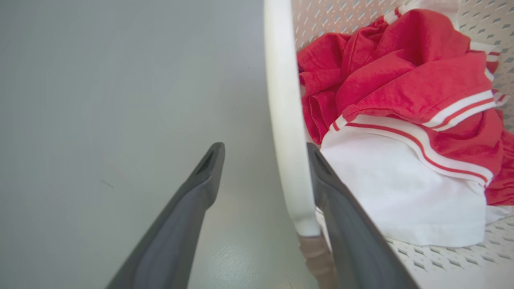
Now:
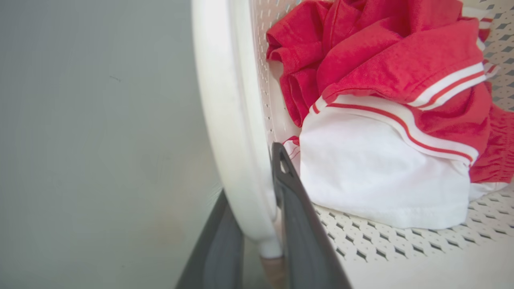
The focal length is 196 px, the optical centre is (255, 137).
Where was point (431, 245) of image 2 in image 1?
[450, 261]
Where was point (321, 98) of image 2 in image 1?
[341, 117]
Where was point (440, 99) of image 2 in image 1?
[453, 121]
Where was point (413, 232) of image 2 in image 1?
[431, 249]
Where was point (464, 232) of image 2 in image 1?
[482, 252]
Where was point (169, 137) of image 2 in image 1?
[192, 148]
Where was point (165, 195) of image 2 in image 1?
hidden
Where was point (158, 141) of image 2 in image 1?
[182, 151]
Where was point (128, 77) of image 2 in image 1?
[160, 92]
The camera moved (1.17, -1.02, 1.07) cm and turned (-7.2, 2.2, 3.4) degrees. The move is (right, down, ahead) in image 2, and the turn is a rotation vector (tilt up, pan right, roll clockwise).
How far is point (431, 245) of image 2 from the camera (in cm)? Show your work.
Match in image 1: (450, 261)
Lens distortion: too large to triangulate
Depth: about 11.4 cm
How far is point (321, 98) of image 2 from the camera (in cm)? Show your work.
Match in image 1: (341, 117)
Lens distortion: small
Corrected for the turn = (341, 117) rotated by (7.2, -2.2, -3.4) degrees = (332, 87)
Parallax in x = 332 - 321 = 11 px
Pixels from centre = 332 - 255 = 77 px
Depth = (focal length * move right - pixels from centre * move ahead) / parallax = (196 * 1.17 - 77 * 1.07) / 11 = (229.32 - 82.39) / 11 = 146.93 / 11 = 13.4 cm
